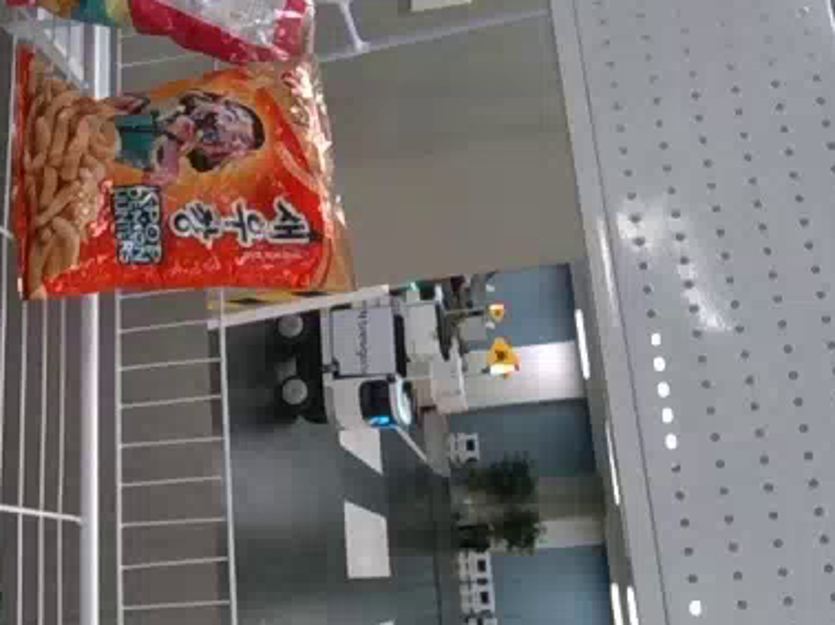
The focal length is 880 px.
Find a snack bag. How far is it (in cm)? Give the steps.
Pixel: (191, 182)
Opposite edges: (13, 173), (331, 164)
Apparent size = √((331 − 13)² + (173 − 164)²) = 318 px
Actual size ≈ 20.5 cm
Distance = focal length × actual size / apparent size = 880 × 20.5 / 318 = 56.7 cm
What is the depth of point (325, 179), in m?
0.588
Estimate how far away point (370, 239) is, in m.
2.078
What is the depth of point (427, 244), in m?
2.127
